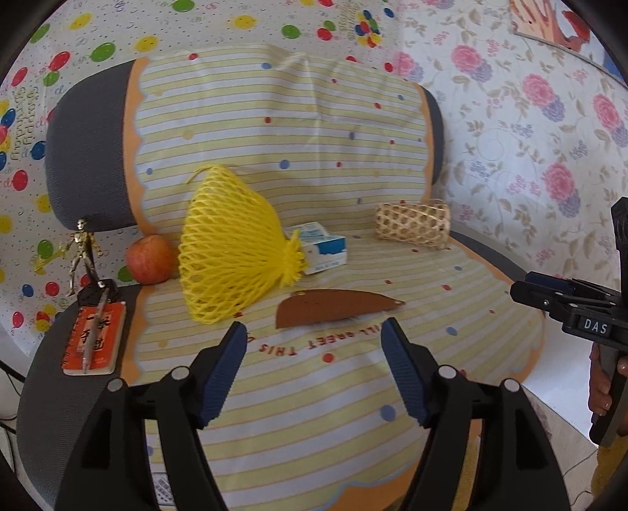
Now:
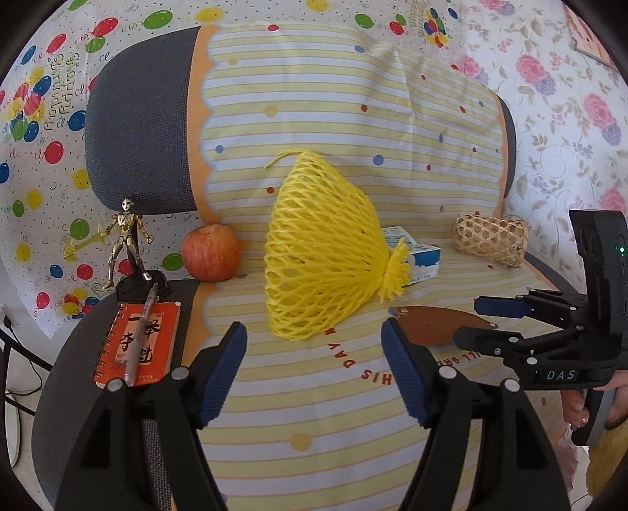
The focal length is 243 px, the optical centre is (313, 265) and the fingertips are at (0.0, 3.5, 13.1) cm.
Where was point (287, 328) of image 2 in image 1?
[200, 313]
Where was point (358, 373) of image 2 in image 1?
[257, 347]
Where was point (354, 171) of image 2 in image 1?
[262, 177]
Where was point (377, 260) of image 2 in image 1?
[273, 251]
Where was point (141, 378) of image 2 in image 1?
[95, 361]
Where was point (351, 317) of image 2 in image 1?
[257, 302]
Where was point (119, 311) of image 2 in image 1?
[80, 313]
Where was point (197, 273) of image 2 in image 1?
[138, 277]
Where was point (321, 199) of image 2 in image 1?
[219, 206]
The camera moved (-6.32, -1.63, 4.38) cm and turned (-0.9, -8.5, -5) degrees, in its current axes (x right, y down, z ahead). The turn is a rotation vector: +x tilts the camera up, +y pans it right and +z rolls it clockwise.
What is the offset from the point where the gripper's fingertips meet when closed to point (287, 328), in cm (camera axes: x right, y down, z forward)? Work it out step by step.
Match in image 1: (200, 313)
Lens distortion: too large to triangulate
Depth by eye: about 20.2 cm
Right of the camera = (x - centre x) * depth / focal length = (287 - 313) * 20.2 / 243 = -2.2 cm
Down from the camera = (y - centre y) * depth / focal length = (328 - 265) * 20.2 / 243 = 5.2 cm
Offset = (right, down, depth) - fingertips = (-2.2, 5.2, 20.2) - (0.0, 3.5, 13.1) = (-2.2, 1.7, 7.1) cm
Between the fingers? no
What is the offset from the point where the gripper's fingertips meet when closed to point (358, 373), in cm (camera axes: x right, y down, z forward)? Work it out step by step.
Match in image 1: (257, 347)
Lens distortion: too large to triangulate
Depth by eye: about 17.9 cm
Right of the camera: about 3.7 cm
Down from the camera: about 8.7 cm
Offset = (right, down, depth) - fingertips = (3.7, 8.7, 17.9) - (0.0, 3.5, 13.1) = (3.7, 5.2, 4.8) cm
Between the fingers? no
